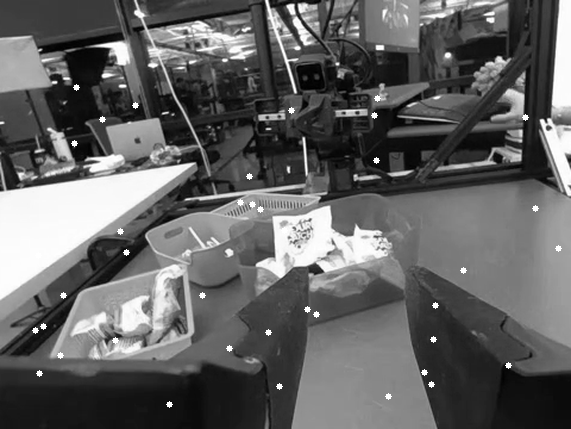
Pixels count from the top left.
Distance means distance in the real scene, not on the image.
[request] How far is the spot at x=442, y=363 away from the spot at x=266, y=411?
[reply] 0.039 m
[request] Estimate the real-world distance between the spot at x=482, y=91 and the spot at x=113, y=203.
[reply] 1.017 m
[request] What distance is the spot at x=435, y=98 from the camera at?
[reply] 1.253 m
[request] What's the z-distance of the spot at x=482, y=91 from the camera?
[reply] 1.040 m
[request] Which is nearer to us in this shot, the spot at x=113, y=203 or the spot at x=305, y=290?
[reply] the spot at x=305, y=290
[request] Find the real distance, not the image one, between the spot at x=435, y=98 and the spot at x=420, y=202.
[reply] 0.733 m
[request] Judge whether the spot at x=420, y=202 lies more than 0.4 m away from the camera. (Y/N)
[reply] Y
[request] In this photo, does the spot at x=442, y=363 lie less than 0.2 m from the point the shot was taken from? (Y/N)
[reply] Y
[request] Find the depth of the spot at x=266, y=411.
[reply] 0.060 m
